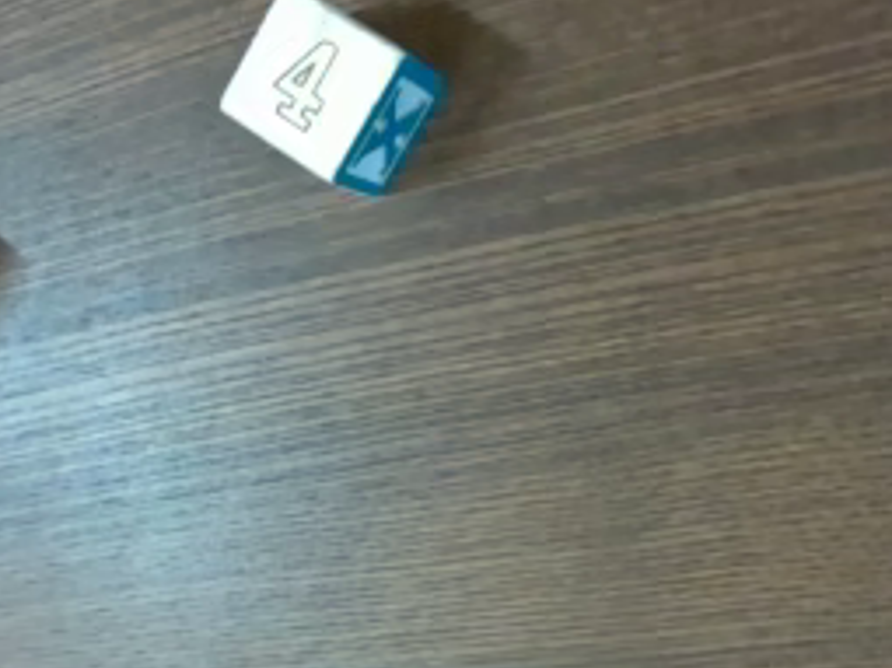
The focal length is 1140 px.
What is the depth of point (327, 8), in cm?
22.7
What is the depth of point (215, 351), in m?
0.28
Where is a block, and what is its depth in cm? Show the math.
Pixel: (337, 96)
Endpoints: (248, 45), (413, 144)
Size in the image = sqrt((413 - 248)**2 + (144 - 45)**2) = 192 px
Real size ~ 4.0 cm
Distance = focal length * real size / size in the image = 1140 * 4.0 / 192 = 23.8 cm
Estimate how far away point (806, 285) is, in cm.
23.3
